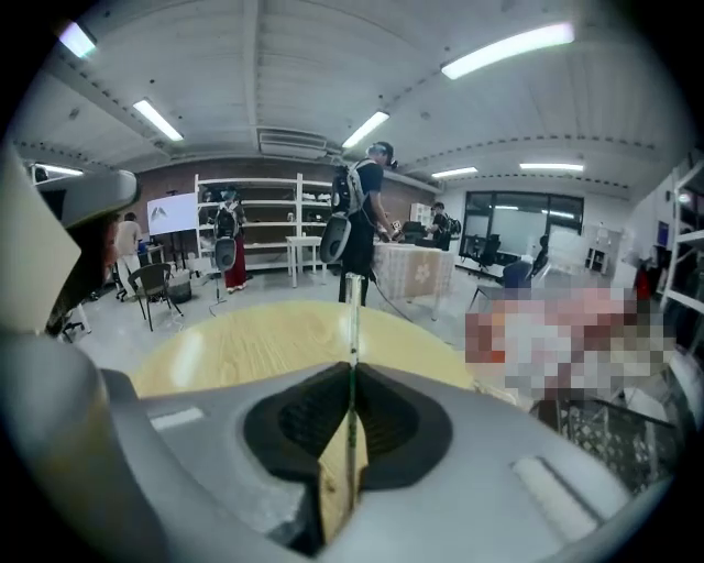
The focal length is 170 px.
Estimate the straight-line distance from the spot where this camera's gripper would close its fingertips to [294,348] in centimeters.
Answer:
23.0

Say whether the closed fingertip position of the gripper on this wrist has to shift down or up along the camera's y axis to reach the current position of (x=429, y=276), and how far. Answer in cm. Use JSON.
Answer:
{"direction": "up", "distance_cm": 13.3}

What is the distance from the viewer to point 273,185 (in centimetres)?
324.1

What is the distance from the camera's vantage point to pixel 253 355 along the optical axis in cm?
26.8

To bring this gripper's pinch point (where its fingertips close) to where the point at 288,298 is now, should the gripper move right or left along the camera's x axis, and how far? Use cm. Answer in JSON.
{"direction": "left", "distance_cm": 94.5}

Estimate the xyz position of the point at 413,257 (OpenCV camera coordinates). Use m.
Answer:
(0.552, -0.239, 1.423)

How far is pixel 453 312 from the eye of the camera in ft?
7.203

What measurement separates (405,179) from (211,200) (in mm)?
5406

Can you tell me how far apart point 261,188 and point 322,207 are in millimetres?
1527

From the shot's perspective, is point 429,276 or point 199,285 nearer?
point 429,276

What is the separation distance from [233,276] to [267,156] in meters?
3.014

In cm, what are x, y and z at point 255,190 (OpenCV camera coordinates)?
(-219.4, -217.0, 325.0)

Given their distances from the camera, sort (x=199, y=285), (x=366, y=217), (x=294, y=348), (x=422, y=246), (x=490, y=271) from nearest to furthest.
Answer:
(x=294, y=348), (x=366, y=217), (x=422, y=246), (x=199, y=285), (x=490, y=271)

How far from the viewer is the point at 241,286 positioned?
8.874 ft

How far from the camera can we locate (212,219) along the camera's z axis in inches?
116.41

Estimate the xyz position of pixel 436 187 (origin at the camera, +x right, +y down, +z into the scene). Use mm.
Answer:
(3150, -3603, 5276)

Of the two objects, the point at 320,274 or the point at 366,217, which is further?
the point at 320,274

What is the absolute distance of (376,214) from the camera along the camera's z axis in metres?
1.398

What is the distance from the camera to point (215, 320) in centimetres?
35.2

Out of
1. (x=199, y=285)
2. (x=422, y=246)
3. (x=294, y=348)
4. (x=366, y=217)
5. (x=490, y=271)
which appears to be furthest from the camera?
(x=490, y=271)

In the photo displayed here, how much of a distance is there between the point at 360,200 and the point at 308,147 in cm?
302.3

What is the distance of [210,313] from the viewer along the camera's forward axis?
1.831 metres

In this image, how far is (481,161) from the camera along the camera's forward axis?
9.854 feet

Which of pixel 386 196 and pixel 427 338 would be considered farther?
pixel 386 196

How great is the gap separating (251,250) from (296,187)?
1807 millimetres

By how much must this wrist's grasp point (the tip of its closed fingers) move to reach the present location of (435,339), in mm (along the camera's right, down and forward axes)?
(195, 69, 234)

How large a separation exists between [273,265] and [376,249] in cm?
304.1
